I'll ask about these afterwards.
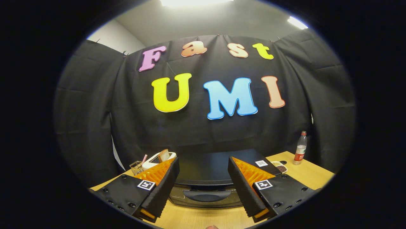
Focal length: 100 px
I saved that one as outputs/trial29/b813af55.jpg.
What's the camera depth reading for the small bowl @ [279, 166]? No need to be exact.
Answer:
roughly 15 in
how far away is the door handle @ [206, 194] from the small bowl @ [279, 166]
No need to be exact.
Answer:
roughly 17 in
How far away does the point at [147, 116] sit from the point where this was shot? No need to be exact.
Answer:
roughly 27 in
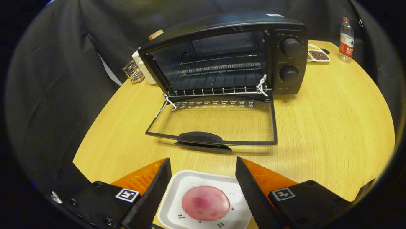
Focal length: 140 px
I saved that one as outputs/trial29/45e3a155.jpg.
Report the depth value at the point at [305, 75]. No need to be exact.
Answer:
roughly 11 in
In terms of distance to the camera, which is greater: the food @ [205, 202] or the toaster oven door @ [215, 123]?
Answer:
the toaster oven door
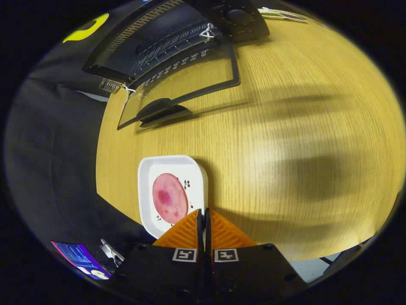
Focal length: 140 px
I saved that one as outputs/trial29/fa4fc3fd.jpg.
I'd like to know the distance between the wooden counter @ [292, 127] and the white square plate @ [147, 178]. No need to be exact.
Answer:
roughly 9 in
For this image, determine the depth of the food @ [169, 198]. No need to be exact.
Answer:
roughly 7 in
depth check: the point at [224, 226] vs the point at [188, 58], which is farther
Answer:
the point at [188, 58]
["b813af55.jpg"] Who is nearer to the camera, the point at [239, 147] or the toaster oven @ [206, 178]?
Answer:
the toaster oven @ [206, 178]
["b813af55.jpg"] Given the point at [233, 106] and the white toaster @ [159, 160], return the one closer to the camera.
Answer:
the white toaster @ [159, 160]
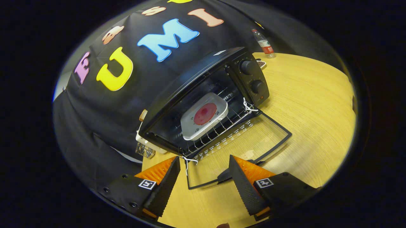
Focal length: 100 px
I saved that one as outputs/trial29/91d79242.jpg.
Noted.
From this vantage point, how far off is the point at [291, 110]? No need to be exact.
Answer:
roughly 8 in
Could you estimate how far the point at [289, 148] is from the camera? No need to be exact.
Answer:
roughly 6 in
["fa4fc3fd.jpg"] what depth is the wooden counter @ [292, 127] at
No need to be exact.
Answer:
roughly 5 in
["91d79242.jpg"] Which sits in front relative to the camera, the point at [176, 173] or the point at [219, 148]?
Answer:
the point at [176, 173]
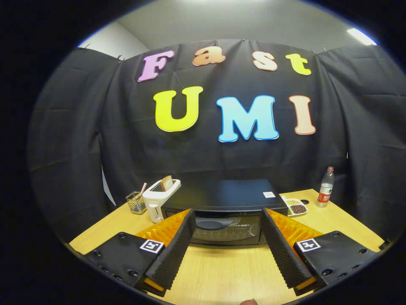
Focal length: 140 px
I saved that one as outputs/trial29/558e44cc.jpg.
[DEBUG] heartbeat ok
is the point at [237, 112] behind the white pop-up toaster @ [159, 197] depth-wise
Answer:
yep
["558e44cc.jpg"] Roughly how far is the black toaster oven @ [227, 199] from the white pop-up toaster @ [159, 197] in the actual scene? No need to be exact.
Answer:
roughly 9 in
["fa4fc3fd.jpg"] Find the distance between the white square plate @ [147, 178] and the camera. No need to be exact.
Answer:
roughly 9 in
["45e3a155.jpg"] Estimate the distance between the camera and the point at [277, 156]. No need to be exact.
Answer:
roughly 8 in
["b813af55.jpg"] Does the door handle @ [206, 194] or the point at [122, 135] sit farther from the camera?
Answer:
the point at [122, 135]
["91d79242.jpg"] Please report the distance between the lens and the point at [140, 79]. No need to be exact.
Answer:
roughly 21 in
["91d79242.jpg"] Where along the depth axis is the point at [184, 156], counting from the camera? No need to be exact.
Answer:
roughly 11 in
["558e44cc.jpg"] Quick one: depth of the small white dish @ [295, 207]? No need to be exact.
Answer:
roughly 17 in
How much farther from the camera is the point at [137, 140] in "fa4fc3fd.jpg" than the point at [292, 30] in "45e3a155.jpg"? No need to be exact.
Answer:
5 in
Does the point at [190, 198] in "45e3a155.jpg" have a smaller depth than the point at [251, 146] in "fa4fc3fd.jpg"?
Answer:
nope
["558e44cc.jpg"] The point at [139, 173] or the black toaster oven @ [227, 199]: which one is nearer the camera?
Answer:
the black toaster oven @ [227, 199]
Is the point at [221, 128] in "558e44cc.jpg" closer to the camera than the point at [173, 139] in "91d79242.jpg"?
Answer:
nope
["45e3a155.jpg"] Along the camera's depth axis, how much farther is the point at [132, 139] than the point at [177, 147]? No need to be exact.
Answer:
roughly 2 in
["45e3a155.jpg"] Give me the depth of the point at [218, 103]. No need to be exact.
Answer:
roughly 12 in
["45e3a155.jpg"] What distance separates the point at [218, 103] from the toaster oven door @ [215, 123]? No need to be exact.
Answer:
roughly 2 in
